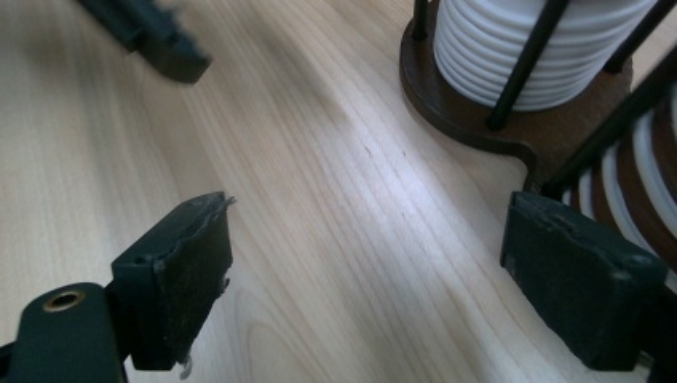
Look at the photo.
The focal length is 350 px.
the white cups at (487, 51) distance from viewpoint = 136 mm
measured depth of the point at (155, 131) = 188 mm
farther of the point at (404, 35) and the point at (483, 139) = the point at (404, 35)
